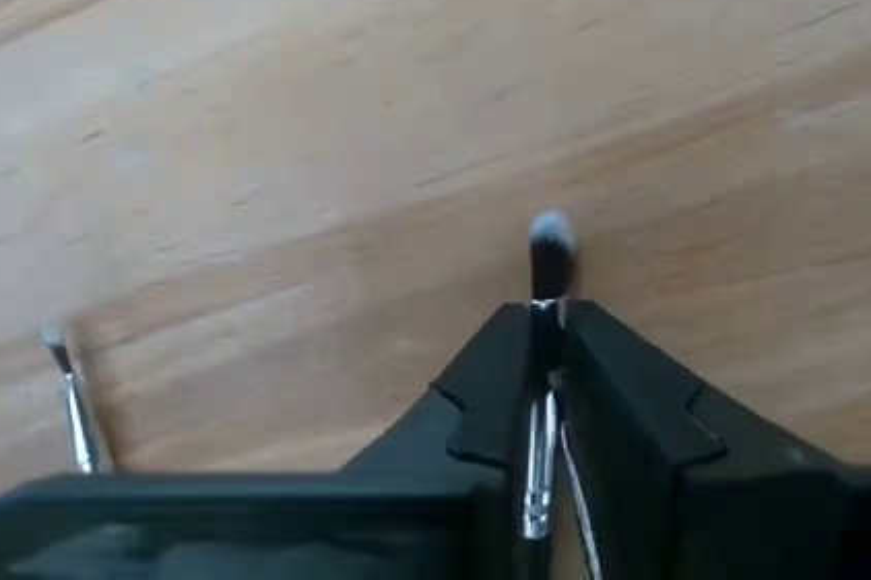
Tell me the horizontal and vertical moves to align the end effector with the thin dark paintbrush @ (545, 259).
Left: 0.2 cm and up: 0.9 cm
